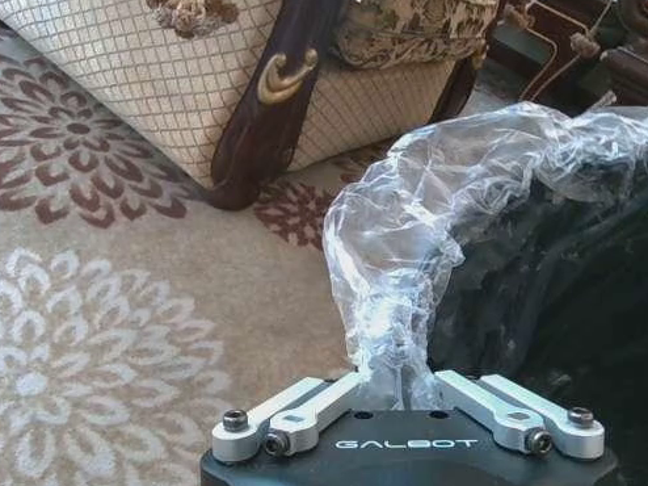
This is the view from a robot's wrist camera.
Can you tell if pixel (311, 38) is more than 2 metres away from the camera? (Y/N)
N
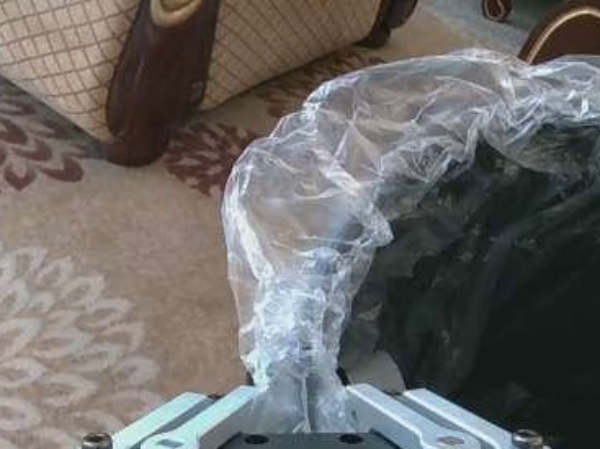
Can you tell if pixel (76, 227) is more than 1 metre away from the camera? (Y/N)
N
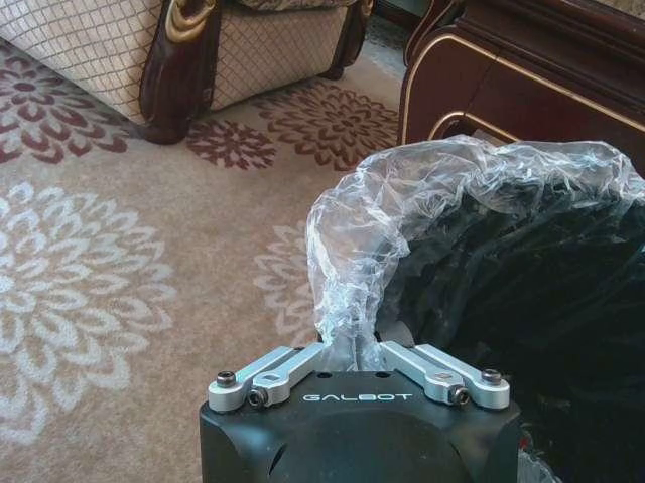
Can you tell if pixel (615, 180) is more than 0.11 metres away from the camera? (Y/N)
Y
